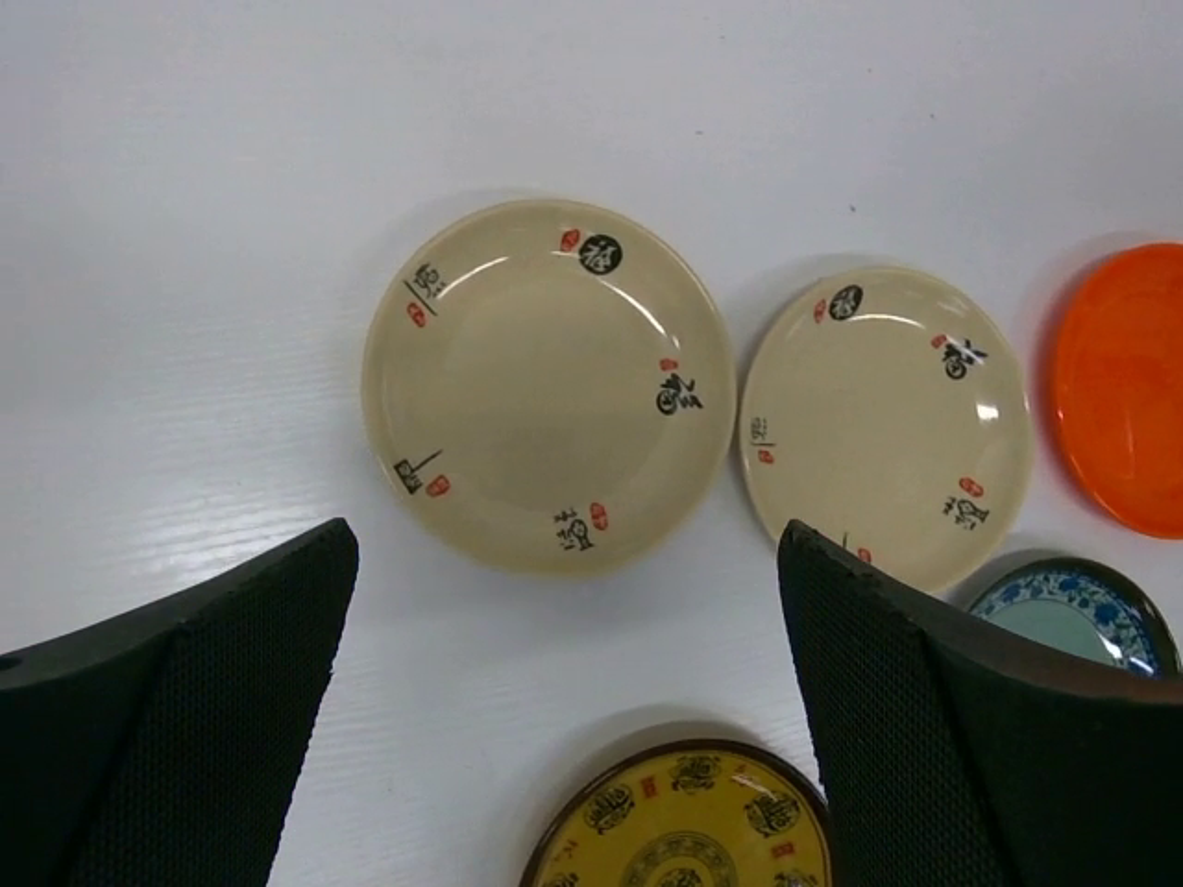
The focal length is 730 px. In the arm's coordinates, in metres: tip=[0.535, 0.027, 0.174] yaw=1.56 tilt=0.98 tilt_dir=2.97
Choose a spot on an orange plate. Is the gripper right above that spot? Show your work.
Orange plate: at (1119, 361)
Going straight down, the gripper lands at: (491, 519)
Offset right in the image ≈ 0.317 m
Offset up in the image ≈ 0.081 m
Image right, in the arm's axes = (cos(yaw), sin(yaw)) = (cos(1.56), sin(1.56)) = (0.011, 1.000)
Image up, in the arm's axes = (-sin(yaw), cos(yaw)) = (-1.000, 0.011)
Move = offset right × image right + offset up × image up = 0.317 × (0.011, 1.000) + 0.081 × (-1.000, 0.011) = (-0.078, 0.318) m
Goal = tip + move = (0.535, 0.027) + (-0.078, 0.318) = (0.457, 0.345) m
Distance to move = √((-0.078)² + 0.318²) = 0.327 m
Lined up (within 0.02 m)? 0.327 ≥ 0.02, so no
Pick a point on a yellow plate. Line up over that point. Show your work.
Yellow plate: at (699, 812)
Going straight down, the gripper lands at: (491, 519)
Offset right in the image ≈ 0.091 m
Offset up in the image ≈ -0.126 m
Image right, in the arm's axes = (cos(yaw), sin(yaw)) = (cos(1.56), sin(1.56)) = (0.011, 1.000)
Image up, in the arm's axes = (-sin(yaw), cos(yaw)) = (-1.000, 0.011)
Move = offset right × image right + offset up × image up = 0.091 × (0.011, 1.000) + (-0.126) × (-1.000, 0.011) = (0.127, 0.090) m
Goal = tip + move = (0.535, 0.027) + (0.127, 0.090) = (0.662, 0.117) m
Distance to move = √(0.127² + 0.090²) = 0.156 m
Lined up already (within 0.02 m)? 0.156 ≥ 0.02, so no
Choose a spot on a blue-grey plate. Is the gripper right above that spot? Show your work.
Blue-grey plate: at (1074, 605)
Going straight down, the gripper lands at: (491, 519)
Offset right in the image ≈ 0.288 m
Offset up in the image ≈ -0.042 m
Image right, in the arm's axes = (cos(yaw), sin(yaw)) = (cos(1.56), sin(1.56)) = (0.011, 1.000)
Image up, in the arm's axes = (-sin(yaw), cos(yaw)) = (-1.000, 0.011)
Move = offset right × image right + offset up × image up = 0.288 × (0.011, 1.000) + (-0.042) × (-1.000, 0.011) = (0.045, 0.288) m
Goal = tip + move = (0.535, 0.027) + (0.045, 0.288) = (0.580, 0.315) m
Distance to move = √(0.045² + 0.288²) = 0.291 m
Lined up (within 0.02 m)? 0.291 ≥ 0.02, so no
